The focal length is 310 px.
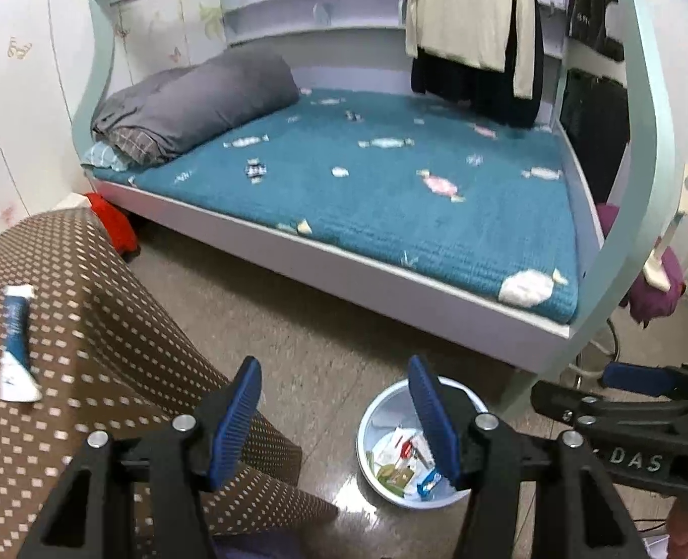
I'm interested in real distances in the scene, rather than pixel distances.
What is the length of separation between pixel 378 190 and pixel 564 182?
0.578 metres

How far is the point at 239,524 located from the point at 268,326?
2.725 feet

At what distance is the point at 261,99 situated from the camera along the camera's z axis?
1162mm

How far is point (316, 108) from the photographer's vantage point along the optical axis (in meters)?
1.262

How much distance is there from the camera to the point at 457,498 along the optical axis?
0.387 meters

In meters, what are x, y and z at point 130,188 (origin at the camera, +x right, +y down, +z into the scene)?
(-0.788, -0.342, 0.919)

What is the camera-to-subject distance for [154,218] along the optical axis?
3.120 ft

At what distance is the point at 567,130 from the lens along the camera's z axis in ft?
2.920

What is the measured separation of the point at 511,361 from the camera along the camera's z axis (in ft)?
1.750

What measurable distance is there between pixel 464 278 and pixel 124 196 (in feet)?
4.092

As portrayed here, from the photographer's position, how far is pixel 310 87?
159.0 cm

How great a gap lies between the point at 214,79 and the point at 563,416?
55.12 inches

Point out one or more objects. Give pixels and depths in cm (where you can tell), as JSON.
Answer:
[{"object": "table", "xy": [94, 328], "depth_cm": 12.4}, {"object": "blue-and-white tube", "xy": [16, 344]}]

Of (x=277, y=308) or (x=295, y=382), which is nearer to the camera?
(x=295, y=382)

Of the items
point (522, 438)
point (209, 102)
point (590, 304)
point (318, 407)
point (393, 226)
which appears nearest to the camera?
point (522, 438)

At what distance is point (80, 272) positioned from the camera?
0.139m

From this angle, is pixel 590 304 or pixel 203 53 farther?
pixel 203 53

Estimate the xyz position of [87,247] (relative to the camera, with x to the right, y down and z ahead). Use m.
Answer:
(-0.184, -0.024, 0.166)
